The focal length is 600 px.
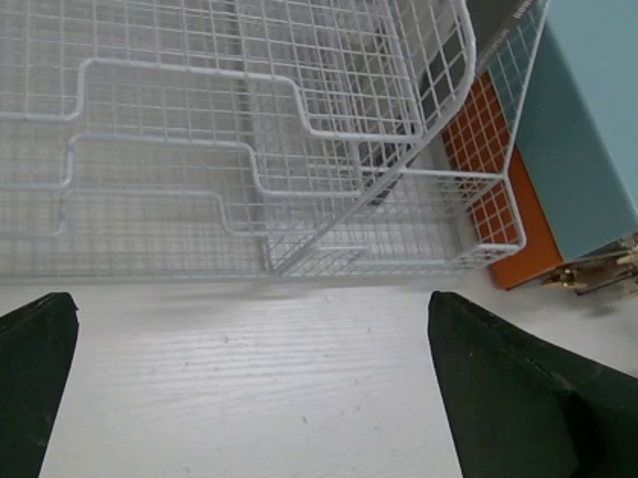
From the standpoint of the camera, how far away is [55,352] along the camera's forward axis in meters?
0.134

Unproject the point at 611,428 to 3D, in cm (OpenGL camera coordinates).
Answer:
(3.5, -2.3, -7.4)

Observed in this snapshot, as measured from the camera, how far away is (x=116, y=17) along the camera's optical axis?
48.5 centimetres

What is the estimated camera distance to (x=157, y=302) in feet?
1.355

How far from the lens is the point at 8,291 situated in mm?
375

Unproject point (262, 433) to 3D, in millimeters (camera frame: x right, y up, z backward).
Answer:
(-39, -134, -409)

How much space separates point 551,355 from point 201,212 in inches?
14.82

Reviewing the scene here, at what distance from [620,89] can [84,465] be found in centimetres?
46.5

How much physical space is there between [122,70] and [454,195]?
1.013ft

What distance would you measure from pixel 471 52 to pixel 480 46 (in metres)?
0.109

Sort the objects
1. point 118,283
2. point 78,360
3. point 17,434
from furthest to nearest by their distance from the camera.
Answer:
1. point 118,283
2. point 78,360
3. point 17,434

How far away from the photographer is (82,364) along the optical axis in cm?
37.8

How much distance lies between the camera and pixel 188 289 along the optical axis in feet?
1.396

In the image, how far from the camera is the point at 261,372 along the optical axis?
425mm

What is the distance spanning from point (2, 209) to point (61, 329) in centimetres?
30.1

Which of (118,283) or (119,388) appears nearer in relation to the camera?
(119,388)

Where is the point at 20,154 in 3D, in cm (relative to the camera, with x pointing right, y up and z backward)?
(-21.5, 6.1, -41.2)

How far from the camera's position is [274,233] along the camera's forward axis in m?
0.466

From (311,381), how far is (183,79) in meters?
0.265

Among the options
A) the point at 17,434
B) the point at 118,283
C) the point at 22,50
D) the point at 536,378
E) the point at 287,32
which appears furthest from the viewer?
the point at 287,32

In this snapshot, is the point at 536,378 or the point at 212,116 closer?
the point at 536,378

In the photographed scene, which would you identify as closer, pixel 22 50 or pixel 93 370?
pixel 93 370

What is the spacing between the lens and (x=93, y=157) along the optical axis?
43.3 centimetres
